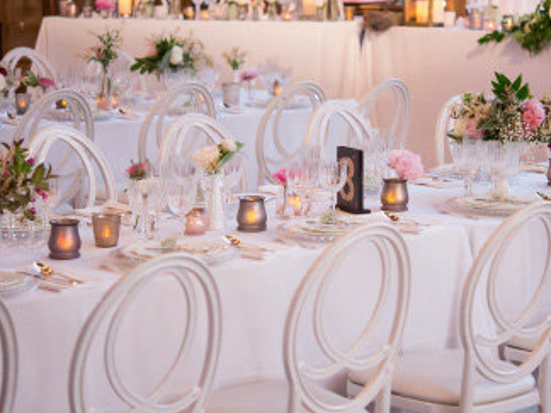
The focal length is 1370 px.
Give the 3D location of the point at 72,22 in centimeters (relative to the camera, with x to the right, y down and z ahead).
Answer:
(-150, -136, 1016)

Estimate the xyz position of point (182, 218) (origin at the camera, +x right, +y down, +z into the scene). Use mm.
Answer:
(-291, 37, 4334)

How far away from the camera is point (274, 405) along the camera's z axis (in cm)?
347

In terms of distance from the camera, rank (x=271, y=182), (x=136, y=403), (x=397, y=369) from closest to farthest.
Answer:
(x=136, y=403) → (x=397, y=369) → (x=271, y=182)

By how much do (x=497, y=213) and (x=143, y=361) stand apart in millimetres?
1369

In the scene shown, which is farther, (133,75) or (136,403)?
(133,75)

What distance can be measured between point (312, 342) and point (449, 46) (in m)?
4.48

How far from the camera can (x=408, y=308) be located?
3.80m

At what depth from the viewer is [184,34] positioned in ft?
31.3

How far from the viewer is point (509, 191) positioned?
14.9 ft

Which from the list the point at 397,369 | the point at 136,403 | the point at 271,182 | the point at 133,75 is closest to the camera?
the point at 136,403

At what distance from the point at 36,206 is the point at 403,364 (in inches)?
45.3

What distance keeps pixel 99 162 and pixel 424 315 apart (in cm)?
138

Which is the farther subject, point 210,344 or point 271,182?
point 271,182

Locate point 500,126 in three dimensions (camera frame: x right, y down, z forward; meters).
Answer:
(0.75, -0.27, 4.52)

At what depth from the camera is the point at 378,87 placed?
253 inches

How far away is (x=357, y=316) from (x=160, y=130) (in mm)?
2714

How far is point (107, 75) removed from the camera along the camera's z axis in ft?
23.0

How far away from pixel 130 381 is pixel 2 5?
10.6m

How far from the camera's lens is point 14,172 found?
11.8 feet

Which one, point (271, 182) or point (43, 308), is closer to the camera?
point (43, 308)

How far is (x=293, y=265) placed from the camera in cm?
376

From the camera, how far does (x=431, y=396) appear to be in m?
3.64
